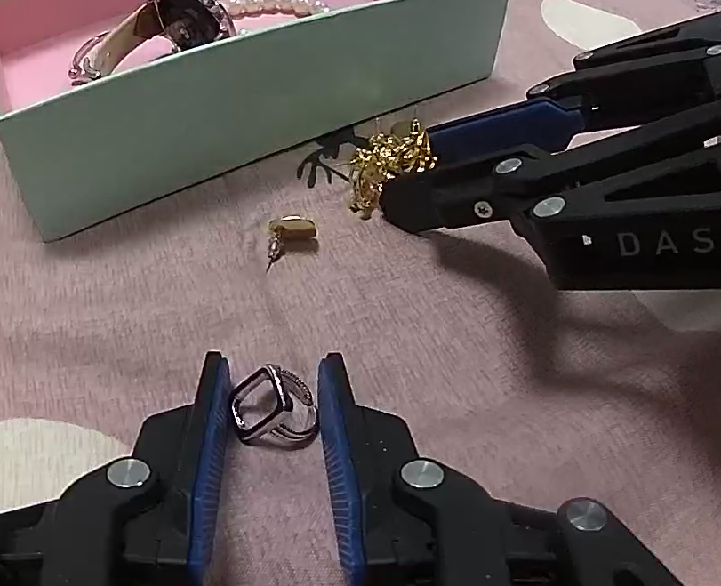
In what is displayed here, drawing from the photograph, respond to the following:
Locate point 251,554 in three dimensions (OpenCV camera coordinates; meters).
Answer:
(-0.019, 0.051, 0.096)

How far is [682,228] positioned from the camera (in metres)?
0.09

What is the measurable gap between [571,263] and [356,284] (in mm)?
63

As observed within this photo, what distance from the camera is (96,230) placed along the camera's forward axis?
0.15 metres

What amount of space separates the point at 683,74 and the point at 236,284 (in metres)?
0.14

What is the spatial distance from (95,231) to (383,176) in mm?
93

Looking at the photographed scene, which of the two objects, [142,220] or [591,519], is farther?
[142,220]

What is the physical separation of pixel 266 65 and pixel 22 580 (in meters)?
0.15

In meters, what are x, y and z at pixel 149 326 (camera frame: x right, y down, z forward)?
(-0.053, 0.009, 0.130)

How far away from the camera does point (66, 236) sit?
14.8cm

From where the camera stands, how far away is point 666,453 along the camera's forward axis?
0.12 meters

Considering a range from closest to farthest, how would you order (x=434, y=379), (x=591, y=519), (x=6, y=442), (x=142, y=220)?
(x=591, y=519)
(x=6, y=442)
(x=434, y=379)
(x=142, y=220)

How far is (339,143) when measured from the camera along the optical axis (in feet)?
0.62

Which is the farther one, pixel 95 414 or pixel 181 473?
pixel 95 414

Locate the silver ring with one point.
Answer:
(272, 411)

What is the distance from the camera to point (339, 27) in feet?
0.52

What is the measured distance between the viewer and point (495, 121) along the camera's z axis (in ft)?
0.53

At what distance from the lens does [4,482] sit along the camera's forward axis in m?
0.09
